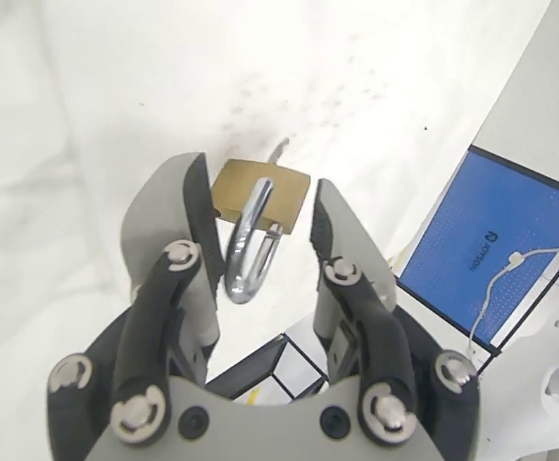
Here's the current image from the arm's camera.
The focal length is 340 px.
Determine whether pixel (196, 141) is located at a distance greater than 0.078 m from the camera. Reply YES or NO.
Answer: YES
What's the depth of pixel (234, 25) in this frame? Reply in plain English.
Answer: From where the picture was taken, pixel (234, 25) is about 0.130 m away.
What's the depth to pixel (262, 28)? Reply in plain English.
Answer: Looking through the camera, pixel (262, 28) is about 0.140 m away.
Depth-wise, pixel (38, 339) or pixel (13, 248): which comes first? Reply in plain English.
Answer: The nearer to the camera, of pixel (38, 339) and pixel (13, 248), is pixel (13, 248).
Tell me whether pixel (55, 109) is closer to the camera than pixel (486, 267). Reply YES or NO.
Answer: YES
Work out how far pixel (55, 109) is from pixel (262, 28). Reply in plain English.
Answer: In the real scene, pixel (55, 109) and pixel (262, 28) are separated by 0.091 m, point to point.
